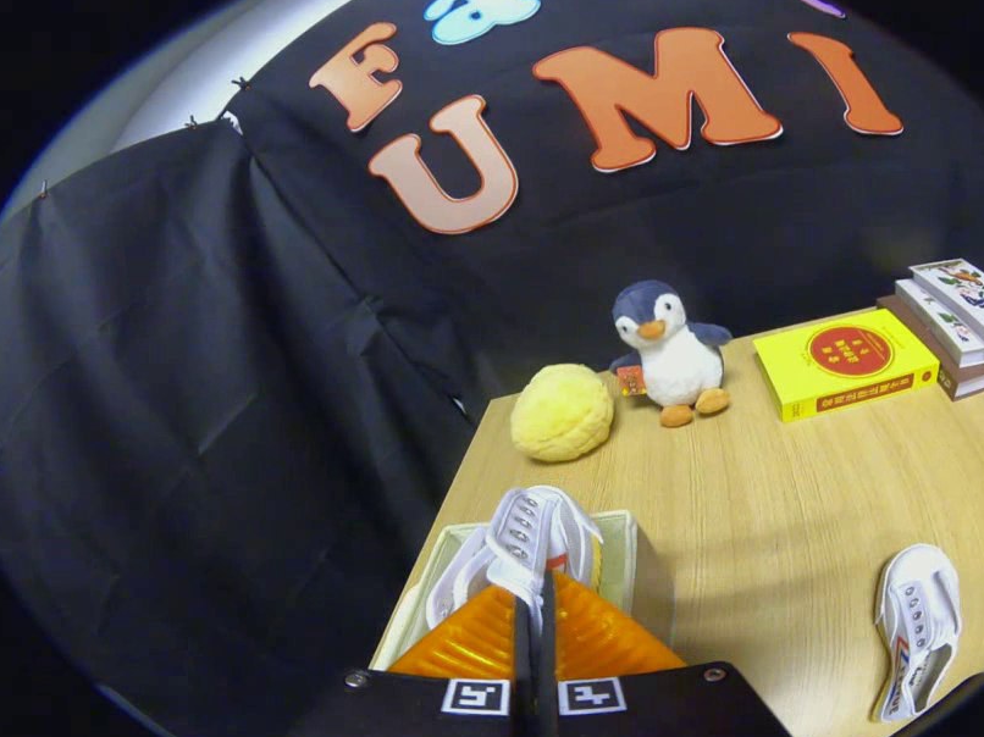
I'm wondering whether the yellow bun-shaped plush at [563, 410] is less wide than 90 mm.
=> nope
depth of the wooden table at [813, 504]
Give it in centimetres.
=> 34.1 cm
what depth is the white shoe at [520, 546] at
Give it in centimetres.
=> 14.8 cm
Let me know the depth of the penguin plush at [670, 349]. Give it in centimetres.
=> 51.3 cm
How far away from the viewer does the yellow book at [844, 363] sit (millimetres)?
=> 417 mm
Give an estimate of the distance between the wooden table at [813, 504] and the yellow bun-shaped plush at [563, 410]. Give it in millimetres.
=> 347 mm
